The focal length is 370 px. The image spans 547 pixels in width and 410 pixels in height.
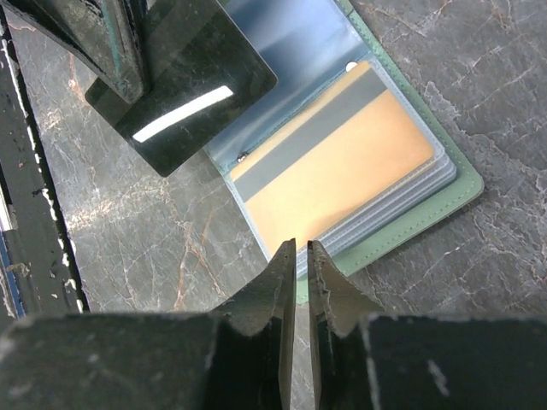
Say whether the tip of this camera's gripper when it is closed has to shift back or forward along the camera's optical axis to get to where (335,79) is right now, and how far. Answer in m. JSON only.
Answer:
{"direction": "forward", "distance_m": 0.018}

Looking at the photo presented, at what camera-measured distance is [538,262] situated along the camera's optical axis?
0.473ft

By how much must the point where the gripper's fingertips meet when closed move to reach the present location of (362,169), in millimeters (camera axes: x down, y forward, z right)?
(-32, 7, 27)

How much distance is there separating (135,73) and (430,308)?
0.546ft

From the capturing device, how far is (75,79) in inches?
9.96

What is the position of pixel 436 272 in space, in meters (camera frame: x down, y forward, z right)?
(0.031, 0.162, 0.074)

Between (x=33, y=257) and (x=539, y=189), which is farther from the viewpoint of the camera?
(x=33, y=257)

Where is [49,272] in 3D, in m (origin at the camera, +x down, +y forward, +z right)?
(0.048, 0.275, -0.157)

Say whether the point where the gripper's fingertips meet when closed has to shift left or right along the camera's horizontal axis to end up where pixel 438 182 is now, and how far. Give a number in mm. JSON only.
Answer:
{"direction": "right", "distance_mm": 56}

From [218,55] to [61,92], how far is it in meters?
0.159

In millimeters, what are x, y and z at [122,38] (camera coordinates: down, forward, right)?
(-67, 153, -60)

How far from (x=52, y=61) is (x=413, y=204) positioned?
9.99 inches

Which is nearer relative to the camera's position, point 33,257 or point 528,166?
point 528,166

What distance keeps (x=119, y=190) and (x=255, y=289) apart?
0.177 metres

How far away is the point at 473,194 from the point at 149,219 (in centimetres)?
18.1

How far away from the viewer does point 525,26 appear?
0.142 m

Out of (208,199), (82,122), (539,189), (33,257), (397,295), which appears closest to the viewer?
(539,189)

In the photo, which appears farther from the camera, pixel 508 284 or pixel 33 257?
pixel 33 257

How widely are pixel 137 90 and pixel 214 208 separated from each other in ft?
0.243

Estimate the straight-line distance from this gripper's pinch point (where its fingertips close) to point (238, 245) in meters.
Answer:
0.066

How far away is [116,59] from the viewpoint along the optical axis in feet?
0.522

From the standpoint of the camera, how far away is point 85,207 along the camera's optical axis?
25.7 centimetres

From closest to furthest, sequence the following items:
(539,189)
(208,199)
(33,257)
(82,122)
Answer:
1. (539,189)
2. (208,199)
3. (82,122)
4. (33,257)

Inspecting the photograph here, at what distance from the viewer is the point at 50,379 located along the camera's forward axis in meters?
0.032

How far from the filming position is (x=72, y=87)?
255mm

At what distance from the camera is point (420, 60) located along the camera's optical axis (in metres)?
0.160

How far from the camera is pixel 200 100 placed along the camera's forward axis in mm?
165
